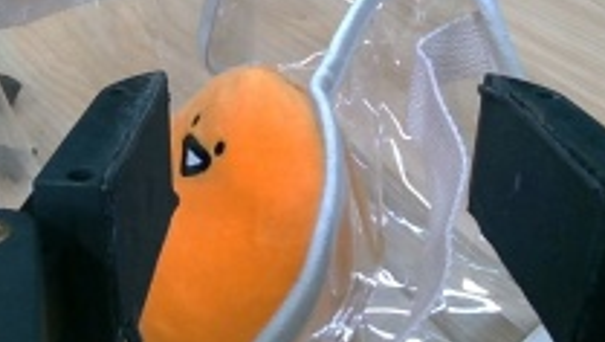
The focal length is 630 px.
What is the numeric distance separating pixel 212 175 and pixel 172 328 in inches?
2.18

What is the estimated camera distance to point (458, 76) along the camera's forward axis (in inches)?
9.02

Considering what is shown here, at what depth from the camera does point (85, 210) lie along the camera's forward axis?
0.071 metres

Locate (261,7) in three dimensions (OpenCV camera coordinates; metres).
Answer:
(-0.024, -0.098, 0.369)

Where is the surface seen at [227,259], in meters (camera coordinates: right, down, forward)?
(-0.026, 0.030, 0.220)

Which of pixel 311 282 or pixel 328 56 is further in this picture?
pixel 328 56

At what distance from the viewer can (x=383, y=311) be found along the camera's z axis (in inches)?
12.98

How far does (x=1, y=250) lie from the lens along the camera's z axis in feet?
0.210

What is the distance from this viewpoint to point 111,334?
7.7 cm

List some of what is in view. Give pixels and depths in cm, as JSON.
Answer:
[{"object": "plush", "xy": [238, 201], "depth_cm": 22.3}]

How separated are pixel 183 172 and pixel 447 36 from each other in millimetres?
109

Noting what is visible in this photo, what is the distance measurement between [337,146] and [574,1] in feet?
1.293

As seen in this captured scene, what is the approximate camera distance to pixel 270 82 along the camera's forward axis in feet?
0.792

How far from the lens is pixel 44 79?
42.5 centimetres

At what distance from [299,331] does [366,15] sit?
99 millimetres

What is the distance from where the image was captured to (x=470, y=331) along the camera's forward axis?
322 mm

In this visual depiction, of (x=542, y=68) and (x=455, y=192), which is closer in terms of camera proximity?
(x=455, y=192)

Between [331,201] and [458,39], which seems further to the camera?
[458,39]
